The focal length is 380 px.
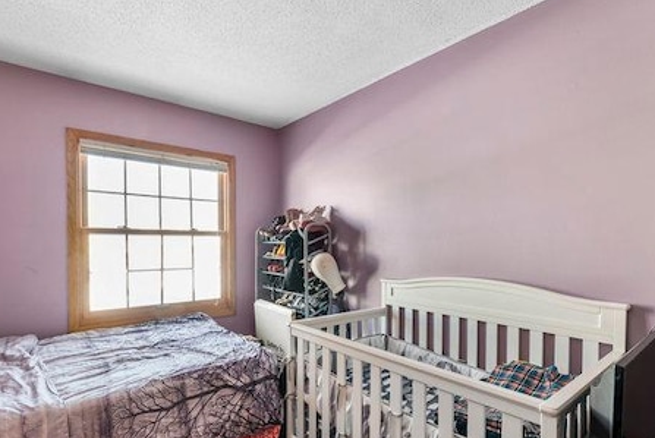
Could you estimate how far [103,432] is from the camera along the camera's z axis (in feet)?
5.18

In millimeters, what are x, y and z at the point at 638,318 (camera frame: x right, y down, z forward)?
(1203, 385, 1323)

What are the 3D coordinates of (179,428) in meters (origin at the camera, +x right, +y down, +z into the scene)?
(-0.65, 0.94, 1.72)

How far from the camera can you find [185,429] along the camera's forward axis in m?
1.73

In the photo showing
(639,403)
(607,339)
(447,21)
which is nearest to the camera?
(639,403)

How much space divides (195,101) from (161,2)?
1242mm

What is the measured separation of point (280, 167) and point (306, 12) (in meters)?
1.81

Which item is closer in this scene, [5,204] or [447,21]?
[447,21]

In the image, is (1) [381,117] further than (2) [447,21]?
Yes

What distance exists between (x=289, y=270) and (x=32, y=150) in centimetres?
173

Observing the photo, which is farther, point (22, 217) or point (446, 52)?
point (22, 217)

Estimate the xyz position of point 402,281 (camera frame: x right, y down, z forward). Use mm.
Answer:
(469, 394, 2291)

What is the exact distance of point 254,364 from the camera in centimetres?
201

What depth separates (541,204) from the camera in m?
1.68

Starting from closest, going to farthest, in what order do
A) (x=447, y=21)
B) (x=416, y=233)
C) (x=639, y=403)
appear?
(x=639, y=403)
(x=447, y=21)
(x=416, y=233)

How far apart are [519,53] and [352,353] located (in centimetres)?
158

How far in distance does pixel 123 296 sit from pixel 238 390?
150cm

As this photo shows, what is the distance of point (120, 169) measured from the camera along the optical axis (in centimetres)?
301

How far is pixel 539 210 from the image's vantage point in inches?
66.3

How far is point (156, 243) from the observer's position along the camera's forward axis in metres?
3.12

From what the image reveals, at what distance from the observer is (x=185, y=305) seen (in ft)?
10.3

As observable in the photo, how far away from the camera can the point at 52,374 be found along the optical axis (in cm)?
194

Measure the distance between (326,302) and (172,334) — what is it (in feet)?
3.36
